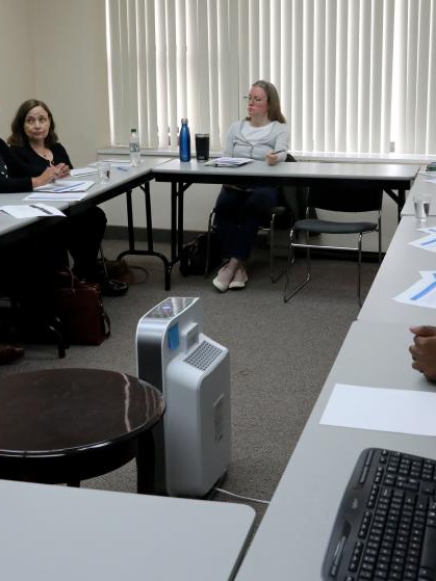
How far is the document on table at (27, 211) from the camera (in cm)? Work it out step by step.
Edges: (3, 212), (60, 210)
Physical size ≈ 27.5 cm
Size in the image = √((60 − 3)² + (212 − 210)²) = 57 px
Focal length ≈ 880 px
Distance from the camera = focal length × physical size ÷ size in the image = 880 × 27.5 ÷ 57 = 424.6 cm
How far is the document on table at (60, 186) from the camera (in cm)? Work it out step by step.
Edges: (34, 189), (89, 188)
Physical size ≈ 30.3 cm
Size in the image = √((89 − 34)² + (189 − 188)²) = 55 px
Distance from the camera = focal length × physical size ÷ size in the image = 880 × 30.3 ÷ 55 = 484.8 cm
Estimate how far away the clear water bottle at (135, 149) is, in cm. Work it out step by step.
Edges: (134, 128), (135, 166)
Physical size ≈ 24.6 cm
Size in the image = √((135 − 134)² + (166 − 128)²) = 38 px
Distance from the camera = focal length × physical size ÷ size in the image = 880 × 24.6 ÷ 38 = 569.7 cm
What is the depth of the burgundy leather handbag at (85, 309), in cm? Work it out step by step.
Edges: (69, 273), (92, 346)
Physical size ≈ 39.6 cm
Size in the image = √((92 − 69)² + (346 − 273)²) = 77 px
Distance from the camera = focal length × physical size ÷ size in the image = 880 × 39.6 ÷ 77 = 452.6 cm
